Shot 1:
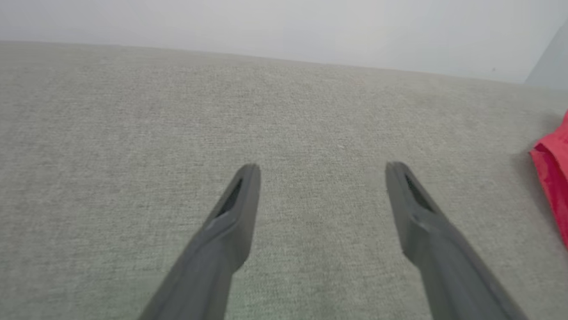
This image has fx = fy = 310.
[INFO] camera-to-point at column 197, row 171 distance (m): 0.19
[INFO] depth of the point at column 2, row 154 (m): 0.19
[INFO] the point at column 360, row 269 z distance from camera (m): 0.16
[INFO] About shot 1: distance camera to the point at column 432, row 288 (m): 0.07
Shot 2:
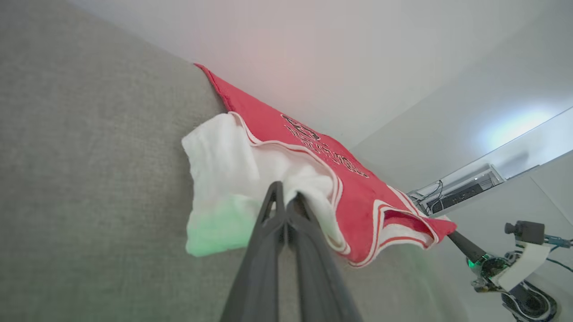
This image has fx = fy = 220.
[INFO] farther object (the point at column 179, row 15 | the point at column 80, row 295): point at column 179, row 15
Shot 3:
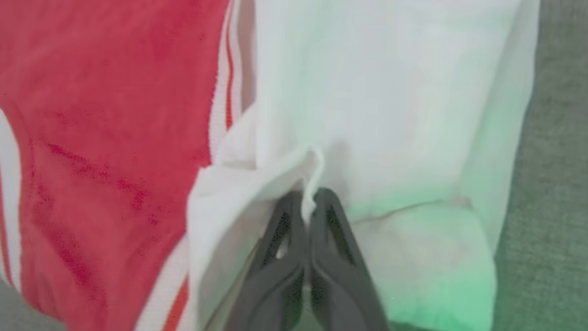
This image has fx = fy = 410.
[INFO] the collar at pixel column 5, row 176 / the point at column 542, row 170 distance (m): 0.18
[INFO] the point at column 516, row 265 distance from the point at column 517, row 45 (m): 0.06
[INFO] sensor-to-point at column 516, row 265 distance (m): 0.10
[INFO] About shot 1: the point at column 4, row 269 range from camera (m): 0.15
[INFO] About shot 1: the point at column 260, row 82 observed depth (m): 0.28
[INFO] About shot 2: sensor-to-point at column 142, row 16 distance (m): 0.34
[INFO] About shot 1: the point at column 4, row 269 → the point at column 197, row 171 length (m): 0.09
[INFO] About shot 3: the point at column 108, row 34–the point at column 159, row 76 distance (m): 0.03
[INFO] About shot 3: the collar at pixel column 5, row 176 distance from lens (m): 0.16
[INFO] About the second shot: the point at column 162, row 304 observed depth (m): 0.13
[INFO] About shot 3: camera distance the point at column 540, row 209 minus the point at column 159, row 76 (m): -0.05
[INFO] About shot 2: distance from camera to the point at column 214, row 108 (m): 0.27
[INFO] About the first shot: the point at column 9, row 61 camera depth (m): 0.28
